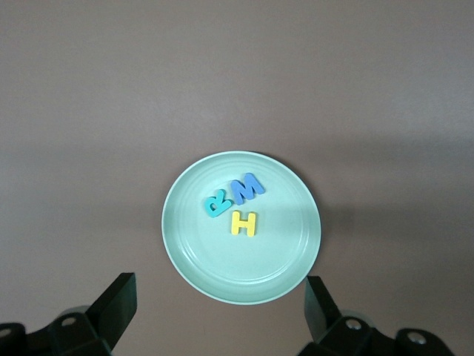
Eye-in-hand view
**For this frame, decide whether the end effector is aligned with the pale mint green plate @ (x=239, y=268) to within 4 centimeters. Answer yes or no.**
no

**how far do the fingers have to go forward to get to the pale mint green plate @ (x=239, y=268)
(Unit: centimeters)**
Something like 22 centimeters.

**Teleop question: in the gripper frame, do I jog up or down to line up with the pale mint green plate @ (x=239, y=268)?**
The gripper should go down.

